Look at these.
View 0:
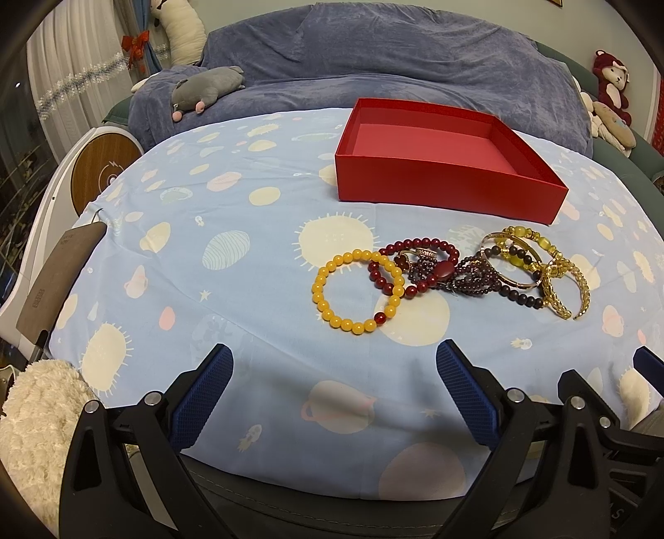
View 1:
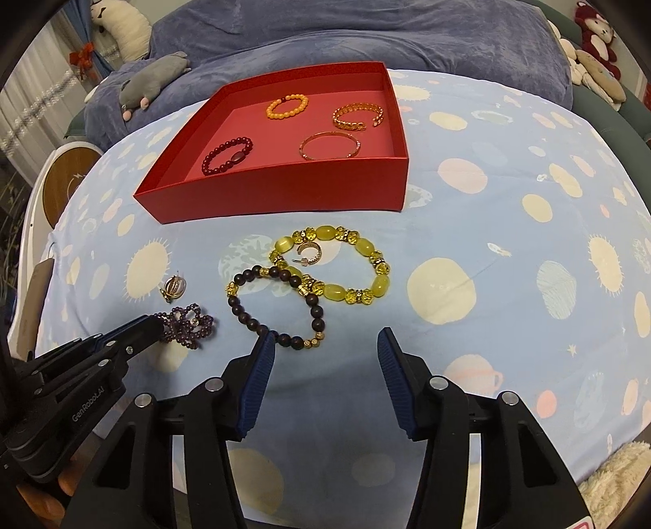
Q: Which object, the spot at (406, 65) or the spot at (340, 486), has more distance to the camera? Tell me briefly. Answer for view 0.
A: Farther: the spot at (406, 65)
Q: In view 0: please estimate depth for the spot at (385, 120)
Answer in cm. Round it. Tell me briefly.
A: Roughly 37 cm.
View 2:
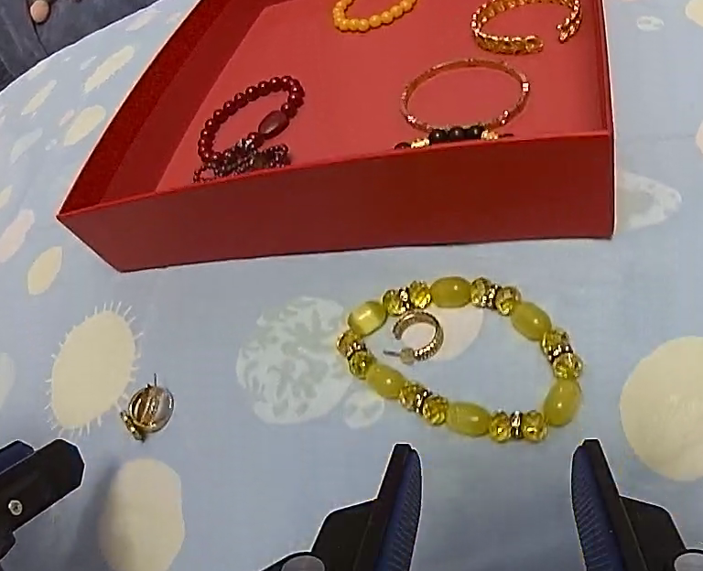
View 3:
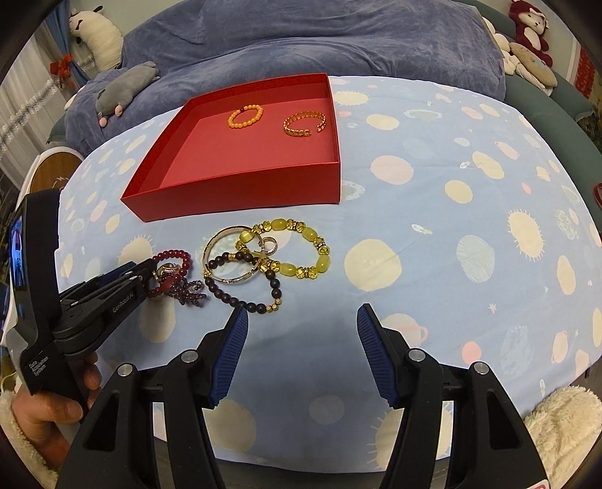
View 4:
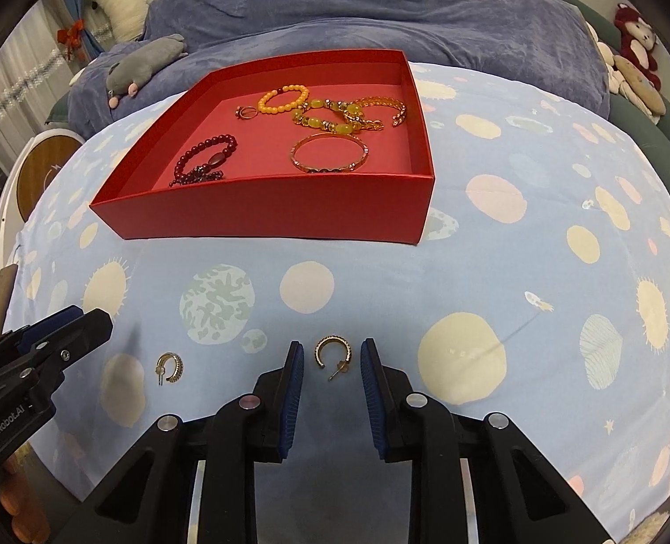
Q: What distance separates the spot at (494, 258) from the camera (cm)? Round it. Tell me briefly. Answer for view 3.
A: Roughly 17 cm.
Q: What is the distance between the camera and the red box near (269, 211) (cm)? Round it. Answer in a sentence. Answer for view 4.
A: The depth is 14 cm.
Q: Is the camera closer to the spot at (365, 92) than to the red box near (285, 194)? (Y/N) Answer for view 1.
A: N
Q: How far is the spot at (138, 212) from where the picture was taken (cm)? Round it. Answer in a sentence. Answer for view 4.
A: It's about 15 cm away.
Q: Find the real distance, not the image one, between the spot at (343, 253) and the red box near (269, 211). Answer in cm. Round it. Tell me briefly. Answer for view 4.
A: Somewhere around 5 cm.
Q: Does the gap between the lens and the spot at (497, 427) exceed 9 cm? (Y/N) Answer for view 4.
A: N
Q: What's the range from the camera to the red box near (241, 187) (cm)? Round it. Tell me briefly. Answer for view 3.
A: Roughly 20 cm.
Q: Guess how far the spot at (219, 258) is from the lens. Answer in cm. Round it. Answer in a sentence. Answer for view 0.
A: Its depth is about 20 cm.
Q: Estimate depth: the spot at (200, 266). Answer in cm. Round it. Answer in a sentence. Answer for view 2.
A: The spot at (200, 266) sits about 26 cm away.
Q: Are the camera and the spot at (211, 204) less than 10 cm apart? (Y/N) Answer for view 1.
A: N
